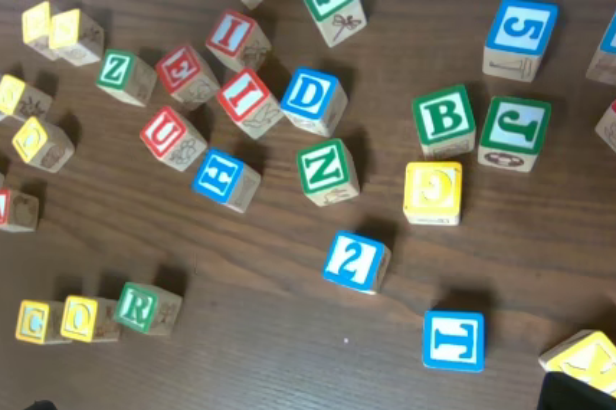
[request] To grasp the yellow cube at (x=435, y=177), what opening width is needed? Reply in plain English.
[reply] Best guess: 0.030m.
[request] Out of the blue-edged cube at (x=454, y=328) and the yellow block at (x=79, y=315), which is closer in? Reply in plain English.
[reply] The nearer one is the blue-edged cube.
[request] How wide does the hand have to open to take the blue-edged cube at (x=454, y=328)? Reply in plain English.
[reply] Around 0.030m across.
